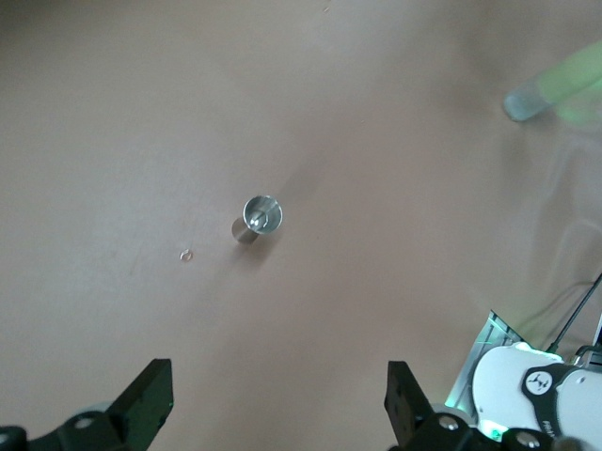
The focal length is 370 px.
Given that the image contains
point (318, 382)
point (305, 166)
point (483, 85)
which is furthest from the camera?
point (483, 85)

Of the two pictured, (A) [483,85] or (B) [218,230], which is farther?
(A) [483,85]

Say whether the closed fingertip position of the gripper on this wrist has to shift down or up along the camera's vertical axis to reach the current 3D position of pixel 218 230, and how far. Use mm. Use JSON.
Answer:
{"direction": "up", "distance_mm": 61}

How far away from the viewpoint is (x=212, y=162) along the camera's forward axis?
0.549 metres

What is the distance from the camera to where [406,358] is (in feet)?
1.972

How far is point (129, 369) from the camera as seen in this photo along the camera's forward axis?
0.463 metres

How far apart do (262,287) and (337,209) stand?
7.05 inches

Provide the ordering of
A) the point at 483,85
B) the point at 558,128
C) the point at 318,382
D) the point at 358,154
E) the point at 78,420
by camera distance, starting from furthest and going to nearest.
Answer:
the point at 558,128 → the point at 483,85 → the point at 358,154 → the point at 318,382 → the point at 78,420

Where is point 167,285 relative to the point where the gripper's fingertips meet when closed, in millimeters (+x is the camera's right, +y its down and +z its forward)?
(-177, 14, 333)

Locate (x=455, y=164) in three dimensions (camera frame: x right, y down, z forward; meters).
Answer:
(0.297, -0.127, 0.712)

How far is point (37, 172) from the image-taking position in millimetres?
467

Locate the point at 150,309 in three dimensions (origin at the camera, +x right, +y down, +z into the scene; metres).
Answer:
(-0.205, 0.107, 0.484)

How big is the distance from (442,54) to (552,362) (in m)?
0.617

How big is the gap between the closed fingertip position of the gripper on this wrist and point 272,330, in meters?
0.382

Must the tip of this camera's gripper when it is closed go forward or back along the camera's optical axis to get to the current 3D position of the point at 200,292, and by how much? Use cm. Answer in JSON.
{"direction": "forward", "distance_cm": 34.6}

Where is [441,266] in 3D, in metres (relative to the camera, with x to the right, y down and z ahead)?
(0.248, 0.067, 0.658)

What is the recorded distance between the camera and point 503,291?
697mm

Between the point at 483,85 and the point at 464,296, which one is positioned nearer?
the point at 464,296

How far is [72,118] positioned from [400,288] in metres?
0.557

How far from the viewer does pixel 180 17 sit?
572 mm

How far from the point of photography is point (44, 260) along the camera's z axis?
453 mm

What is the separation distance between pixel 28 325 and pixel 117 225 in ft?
0.506

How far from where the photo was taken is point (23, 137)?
46.8cm

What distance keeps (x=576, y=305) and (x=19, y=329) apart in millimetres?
965

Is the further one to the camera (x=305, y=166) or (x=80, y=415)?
(x=305, y=166)

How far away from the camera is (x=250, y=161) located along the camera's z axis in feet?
1.870

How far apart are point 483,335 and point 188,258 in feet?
1.760
